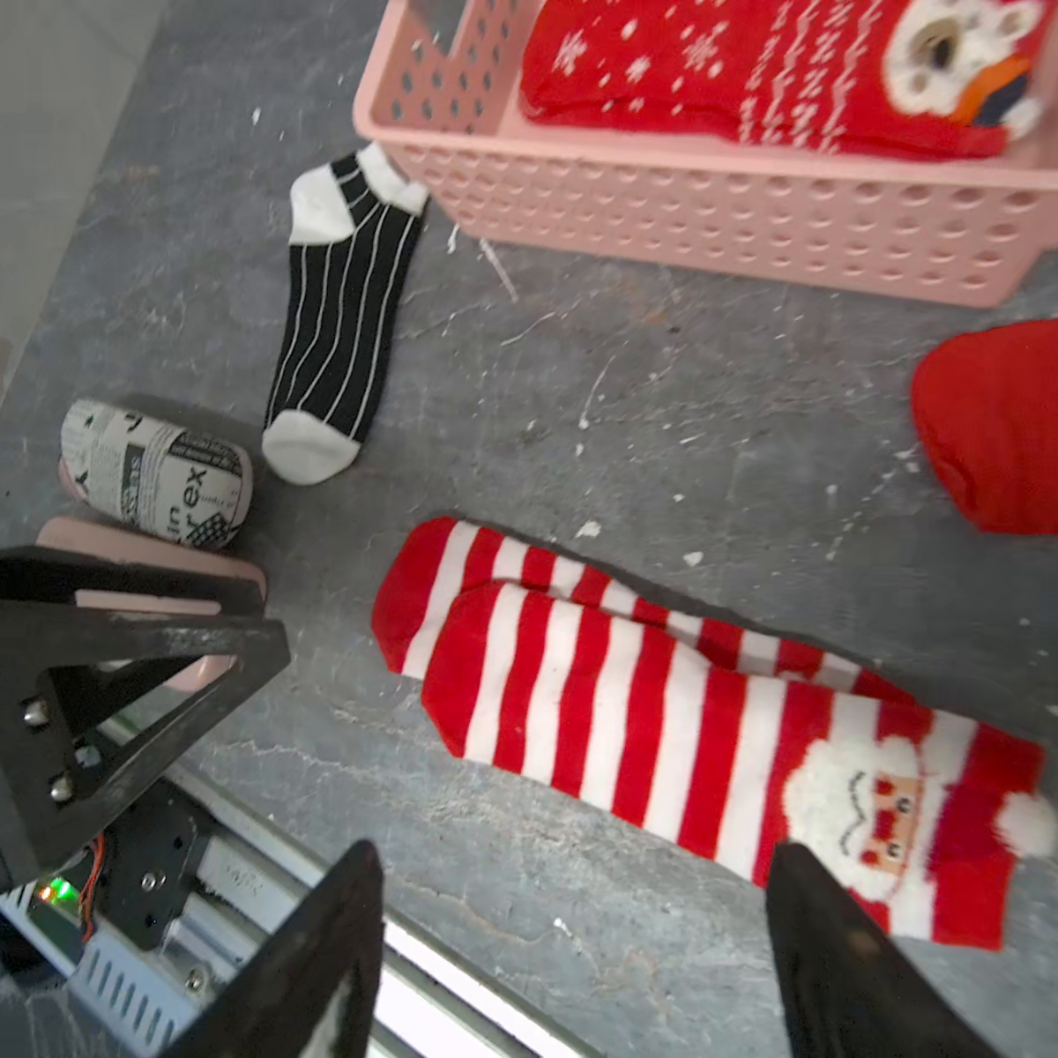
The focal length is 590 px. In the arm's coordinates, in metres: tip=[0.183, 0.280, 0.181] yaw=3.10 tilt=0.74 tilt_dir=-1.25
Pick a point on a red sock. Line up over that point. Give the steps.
Red sock: pixel (737, 762)
Where the gripper would land: (708, 752)
Error right in the image ≈ 0.012 m
Error up in the image ≈ -0.003 m
Image right, in the arm's axes = (cos(yaw), sin(yaw)) = (cos(3.10), sin(3.10)) = (-0.999, 0.042)
Image up, in the arm's axes = (-sin(yaw), cos(yaw)) = (-0.042, -0.999)
Move = error right · image right + error up · image up = 0.012 · (-0.999, 0.042) + (-0.003) · (-0.042, -0.999) = (-0.012, 0.004) m
Target = tip + move = (0.183, 0.280) + (-0.012, 0.004) = (0.171, 0.284) m
Length of the move = √((-0.012)² + 0.004²) = 0.013 m
Lined up already (within 0.02 m)? 0.013 < 0.02, so yes
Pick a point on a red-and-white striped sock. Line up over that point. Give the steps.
Red-and-white striped sock: pixel (455, 556)
Where the gripper would land: (708, 752)
Error right in the image ≈ -0.121 m
Error up in the image ≈ 0.081 m
Image right, in the arm's axes = (cos(yaw), sin(yaw)) = (cos(3.10), sin(3.10)) = (-0.999, 0.042)
Image up, in the arm's axes = (-sin(yaw), cos(yaw)) = (-0.042, -0.999)
Move = error right · image right + error up · image up = -0.121 · (-0.999, 0.042) + 0.081 · (-0.042, -0.999) = (0.117, -0.086) m
Target = tip + move = (0.183, 0.280) + (0.117, -0.086) = (0.300, 0.194) m
Length of the move = √(0.117² + (-0.086)²) = 0.145 m
Lined up already (within 0.02 m)? 0.145 ≥ 0.02, so no
